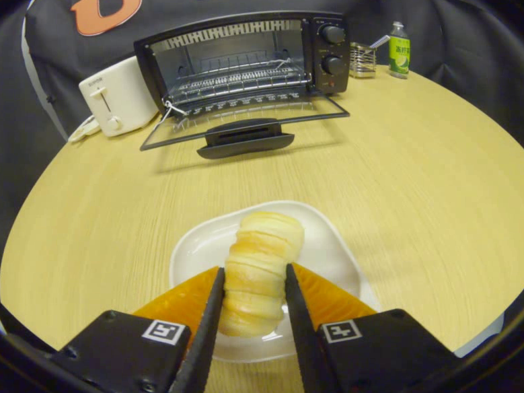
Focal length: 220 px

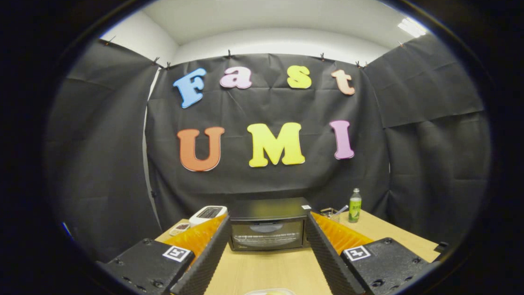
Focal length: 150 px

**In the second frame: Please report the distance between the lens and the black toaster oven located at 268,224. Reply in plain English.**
Approximately 432 mm.

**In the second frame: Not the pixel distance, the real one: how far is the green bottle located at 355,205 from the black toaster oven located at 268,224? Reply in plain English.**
446 mm

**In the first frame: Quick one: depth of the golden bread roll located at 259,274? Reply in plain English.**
I'd say 127 mm.

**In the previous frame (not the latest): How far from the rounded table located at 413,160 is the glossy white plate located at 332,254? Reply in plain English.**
Approximately 171 mm.

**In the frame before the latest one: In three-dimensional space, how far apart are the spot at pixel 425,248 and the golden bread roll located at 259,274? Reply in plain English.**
The distance is about 138 mm.

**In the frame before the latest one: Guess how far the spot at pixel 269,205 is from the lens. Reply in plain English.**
Roughly 192 mm.

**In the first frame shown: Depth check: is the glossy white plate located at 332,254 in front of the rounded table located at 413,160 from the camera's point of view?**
yes

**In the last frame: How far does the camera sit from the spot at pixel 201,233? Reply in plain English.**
Around 95 mm.

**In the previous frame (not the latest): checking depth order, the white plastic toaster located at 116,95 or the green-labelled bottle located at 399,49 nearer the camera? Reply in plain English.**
the white plastic toaster

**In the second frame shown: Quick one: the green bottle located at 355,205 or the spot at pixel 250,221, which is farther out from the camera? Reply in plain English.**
The green bottle located at 355,205, I'd say.

